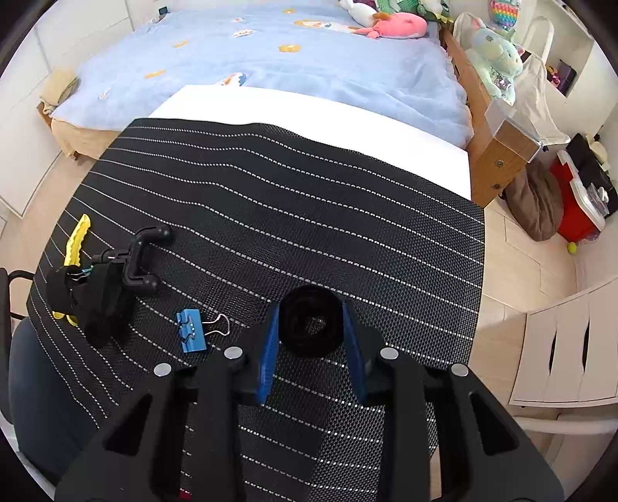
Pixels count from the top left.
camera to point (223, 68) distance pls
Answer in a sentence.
Looking through the camera, point (223, 68) is about 0.392 meters away.
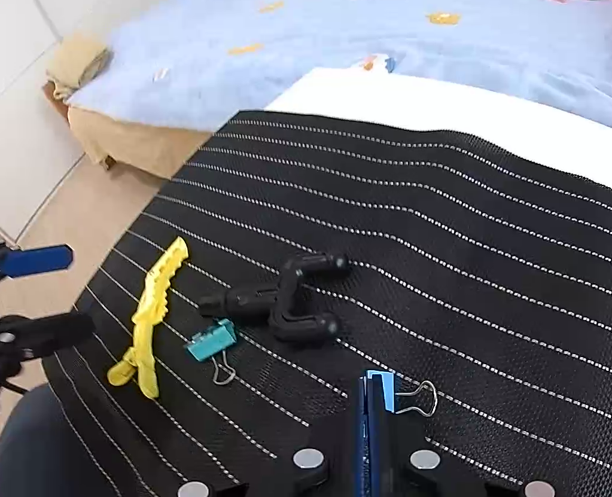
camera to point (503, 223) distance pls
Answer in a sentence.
Looking through the camera, point (503, 223) is about 0.179 meters away.
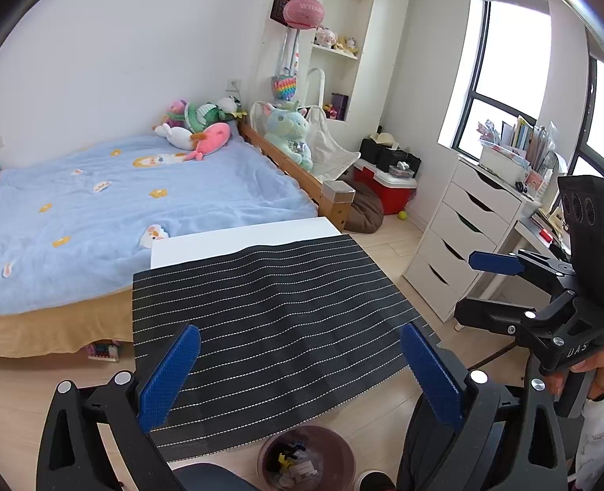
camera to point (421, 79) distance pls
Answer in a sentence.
Looking through the camera, point (421, 79) is about 1.349 meters away.
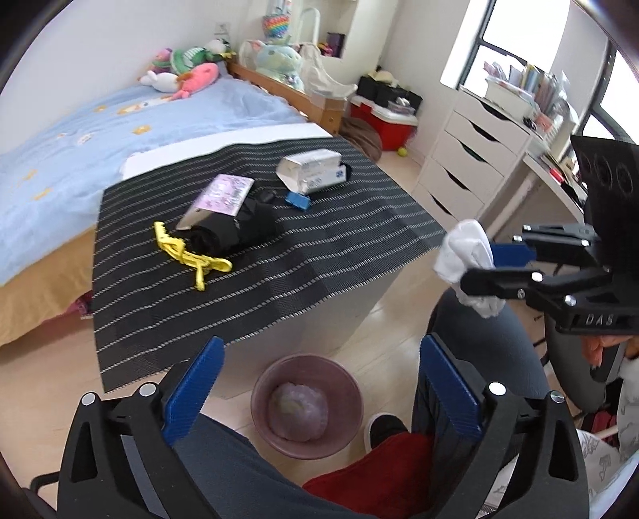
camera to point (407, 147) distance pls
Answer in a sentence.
Looking through the camera, point (407, 147) is about 1.596 meters away.
